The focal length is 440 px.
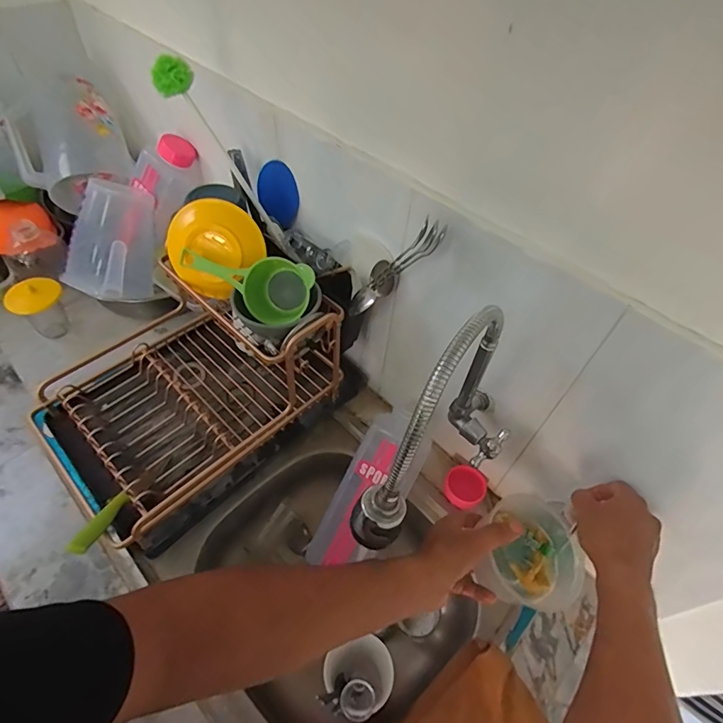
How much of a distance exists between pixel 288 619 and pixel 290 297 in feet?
1.378

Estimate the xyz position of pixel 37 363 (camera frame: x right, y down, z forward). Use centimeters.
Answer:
(-56.5, 0.3, 76.5)

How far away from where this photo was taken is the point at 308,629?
35.3 centimetres

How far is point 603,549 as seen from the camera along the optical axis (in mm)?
407

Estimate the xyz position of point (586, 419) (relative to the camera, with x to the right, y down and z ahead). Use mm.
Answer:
(258, 67, 503)

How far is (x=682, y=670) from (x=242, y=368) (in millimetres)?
782

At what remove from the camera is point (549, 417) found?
530mm

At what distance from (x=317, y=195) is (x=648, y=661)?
0.603 m

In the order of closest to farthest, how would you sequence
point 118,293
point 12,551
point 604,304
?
point 604,304 < point 12,551 < point 118,293

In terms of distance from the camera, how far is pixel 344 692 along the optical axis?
0.535m

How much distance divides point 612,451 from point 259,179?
599 mm

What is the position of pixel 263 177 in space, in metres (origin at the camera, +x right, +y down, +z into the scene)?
(-0.146, -0.273, 0.652)

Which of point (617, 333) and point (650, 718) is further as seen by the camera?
point (617, 333)

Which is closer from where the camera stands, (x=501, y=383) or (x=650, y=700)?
(x=650, y=700)

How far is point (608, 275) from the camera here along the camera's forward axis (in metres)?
0.400

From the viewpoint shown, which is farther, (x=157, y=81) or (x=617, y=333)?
(x=157, y=81)

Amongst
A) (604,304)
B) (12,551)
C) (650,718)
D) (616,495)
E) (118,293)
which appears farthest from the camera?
(118,293)

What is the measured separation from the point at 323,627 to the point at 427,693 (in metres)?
0.297

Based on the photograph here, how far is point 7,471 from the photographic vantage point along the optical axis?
64.7 cm

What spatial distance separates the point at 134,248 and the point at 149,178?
0.130 metres

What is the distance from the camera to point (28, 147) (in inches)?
31.62

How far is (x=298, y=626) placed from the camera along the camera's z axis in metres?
0.344

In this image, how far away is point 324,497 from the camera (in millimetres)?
739
